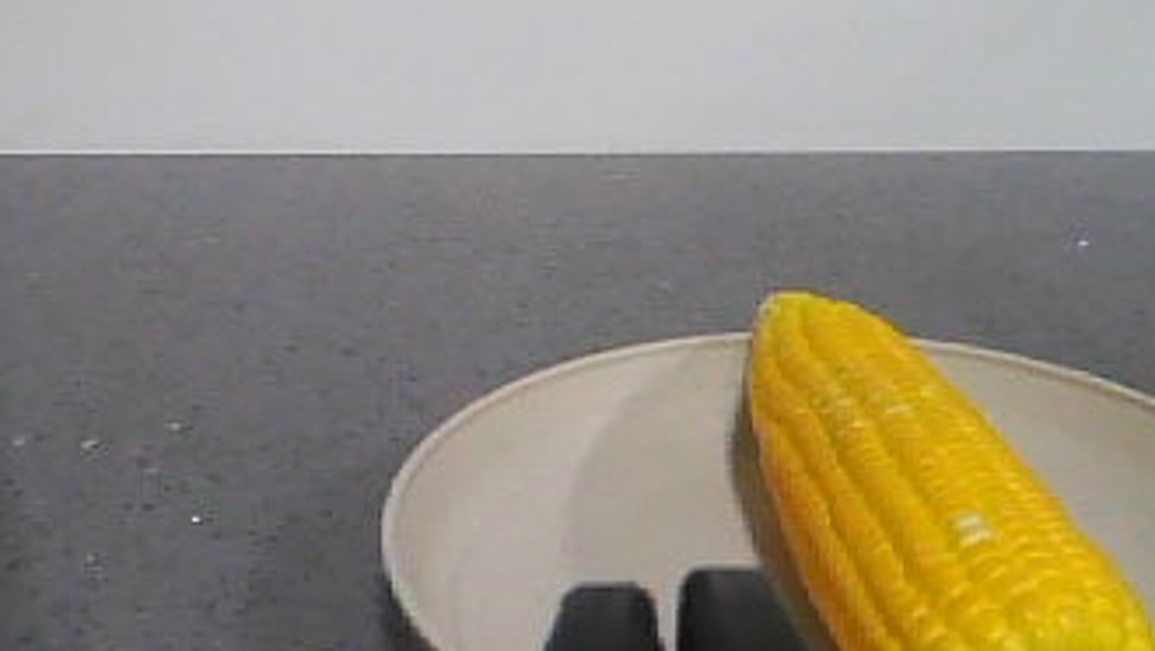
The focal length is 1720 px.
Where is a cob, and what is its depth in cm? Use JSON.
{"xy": [988, 628], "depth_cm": 28.2}
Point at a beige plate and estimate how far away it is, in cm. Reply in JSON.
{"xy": [600, 467], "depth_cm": 40.3}
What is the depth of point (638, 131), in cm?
69.8
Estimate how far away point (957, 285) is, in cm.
55.6
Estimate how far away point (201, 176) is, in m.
0.636
